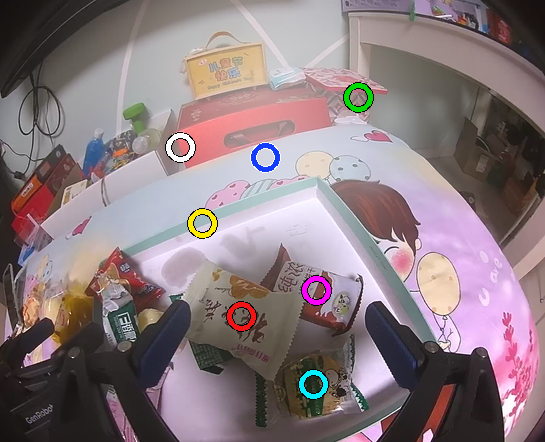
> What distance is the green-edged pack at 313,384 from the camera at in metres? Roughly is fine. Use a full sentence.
The green-edged pack at 313,384 sits 0.11 meters from the camera.
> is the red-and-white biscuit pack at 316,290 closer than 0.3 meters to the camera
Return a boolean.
True
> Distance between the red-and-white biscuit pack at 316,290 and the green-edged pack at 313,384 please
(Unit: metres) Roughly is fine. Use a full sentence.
The red-and-white biscuit pack at 316,290 and the green-edged pack at 313,384 are 0.07 meters apart.
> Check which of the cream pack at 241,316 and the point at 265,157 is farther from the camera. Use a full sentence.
Of the cream pack at 241,316 and the point at 265,157, the one sitting further away is the point at 265,157.
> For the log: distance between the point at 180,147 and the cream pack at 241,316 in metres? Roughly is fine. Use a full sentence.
The actual distance between the point at 180,147 and the cream pack at 241,316 is close to 0.36 meters.
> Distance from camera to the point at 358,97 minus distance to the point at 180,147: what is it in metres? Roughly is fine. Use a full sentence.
The depth of the point at 358,97 exceeds that of the point at 180,147 by 0.10 meters.
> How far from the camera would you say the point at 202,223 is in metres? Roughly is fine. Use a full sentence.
From the look of it, the point at 202,223 is 0.22 meters from the camera.
